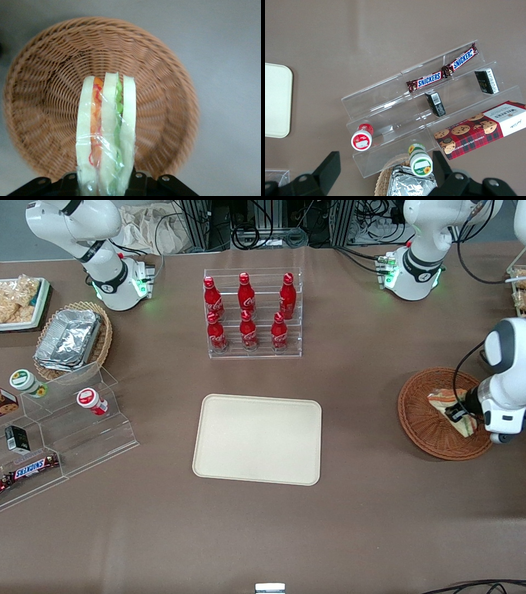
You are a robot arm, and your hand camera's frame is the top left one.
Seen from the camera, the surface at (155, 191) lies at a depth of 10.0 cm.
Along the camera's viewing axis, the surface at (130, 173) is 10.6 cm out.
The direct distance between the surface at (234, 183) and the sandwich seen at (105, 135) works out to 34.2 cm.
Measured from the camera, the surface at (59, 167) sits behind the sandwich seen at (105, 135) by 16.6 cm.
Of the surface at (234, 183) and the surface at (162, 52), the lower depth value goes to the surface at (162, 52).
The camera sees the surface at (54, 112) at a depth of 28.4 cm.
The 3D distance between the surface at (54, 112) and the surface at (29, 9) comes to 17.1 cm.
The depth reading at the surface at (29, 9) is 26.3 cm.
